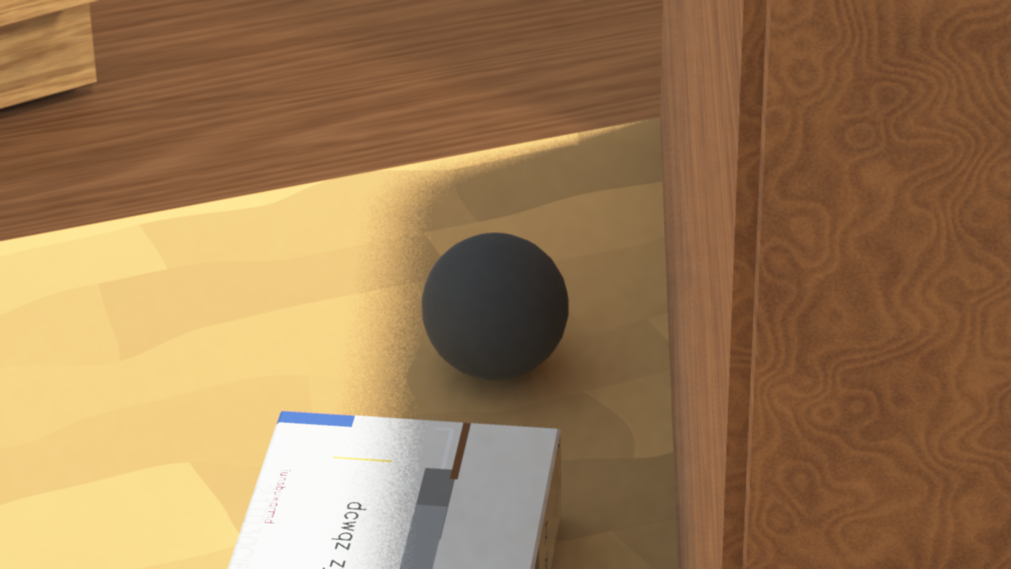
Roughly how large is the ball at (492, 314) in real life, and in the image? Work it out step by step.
Real span: about 3.9 cm
Opposite edges: (475, 377), (514, 235)
Span in the image = sqrt((514 - 475)^2 + (377 - 235)^2) = 147 px
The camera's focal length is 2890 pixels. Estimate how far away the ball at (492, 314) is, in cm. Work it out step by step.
Distance = focal length * real span / span in the image = 2890 * 3.9 / 147 = 76.7 cm
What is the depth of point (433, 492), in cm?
69.5
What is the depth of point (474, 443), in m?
0.71
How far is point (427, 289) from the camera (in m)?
0.77
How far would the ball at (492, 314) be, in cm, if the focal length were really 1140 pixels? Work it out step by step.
Distance = focal length * real span / span in the image = 1140 * 3.9 / 147 = 30.2 cm
